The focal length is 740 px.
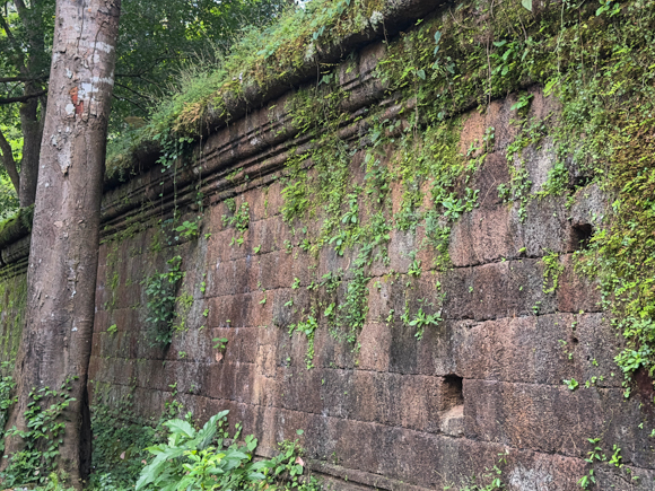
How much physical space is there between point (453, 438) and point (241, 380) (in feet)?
7.40

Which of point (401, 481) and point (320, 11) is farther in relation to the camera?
point (320, 11)

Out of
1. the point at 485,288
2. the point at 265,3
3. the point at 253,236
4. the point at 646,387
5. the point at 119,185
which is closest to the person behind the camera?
the point at 646,387

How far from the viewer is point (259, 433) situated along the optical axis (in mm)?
5119

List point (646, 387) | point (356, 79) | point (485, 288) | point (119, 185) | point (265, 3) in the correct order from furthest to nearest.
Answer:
point (265, 3) > point (119, 185) > point (356, 79) > point (485, 288) > point (646, 387)

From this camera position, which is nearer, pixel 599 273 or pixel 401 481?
pixel 599 273

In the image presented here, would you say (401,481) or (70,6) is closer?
(401,481)

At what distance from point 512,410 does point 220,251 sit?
3317 mm

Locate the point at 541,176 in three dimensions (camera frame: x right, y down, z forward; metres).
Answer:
(0.92, -0.30, 3.12)

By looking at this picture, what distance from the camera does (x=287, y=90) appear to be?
16.6 feet

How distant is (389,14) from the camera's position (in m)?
3.89

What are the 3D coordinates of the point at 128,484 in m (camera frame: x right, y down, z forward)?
(-1.42, 1.71, 5.54)

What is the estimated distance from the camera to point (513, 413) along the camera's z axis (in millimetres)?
3171

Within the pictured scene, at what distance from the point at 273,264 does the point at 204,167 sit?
54.2 inches

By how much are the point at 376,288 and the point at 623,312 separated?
164cm

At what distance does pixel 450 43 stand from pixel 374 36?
0.64m

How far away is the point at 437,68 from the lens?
12.0 feet

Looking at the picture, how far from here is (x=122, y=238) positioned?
783cm

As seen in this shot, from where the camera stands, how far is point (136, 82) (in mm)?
10744

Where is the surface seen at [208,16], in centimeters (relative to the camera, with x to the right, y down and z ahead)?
(-179, -347, 1125)

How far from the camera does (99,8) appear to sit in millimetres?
6182

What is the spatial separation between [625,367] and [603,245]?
466 mm

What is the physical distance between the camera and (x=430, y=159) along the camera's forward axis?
3.78 m
